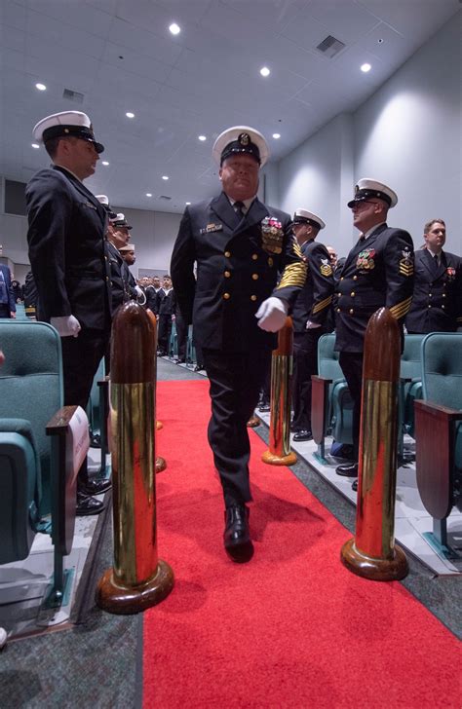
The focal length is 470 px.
How far off is the dark navy uniform jacket at (68, 249) from whoever took this picture? Answer in a sentence. From the look of it, the dark navy uniform jacket at (68, 249) is 7.1 ft from the camera.
Tell me the distance from the viewpoint to the naval officer in dress blue uniform at (236, 307). Answer in a sentence. In camera coordinates, the naval officer in dress blue uniform at (236, 307) has a depth of 6.3 ft.
What distance is the shiny brass cylinder at (134, 470) from the camera at? Answer in a sentence. From the lens, the shiny brass cylinder at (134, 470) is about 5.0 ft away.
So how far away from us is the black dress shoe at (238, 534) in this picture? Answer in a sentence. The black dress shoe at (238, 534) has a depth from the camera of 6.0 ft.
How much distance separates the camera from the dark uniform trouser at (234, 414)? Answer in a sentence. The range from the camera to the dark uniform trouser at (234, 414) is 6.4 ft.
Depth reading at the spot at (339, 593)? Answer in a sentence. From where the picture was taken, the spot at (339, 593) is about 5.3 ft away.
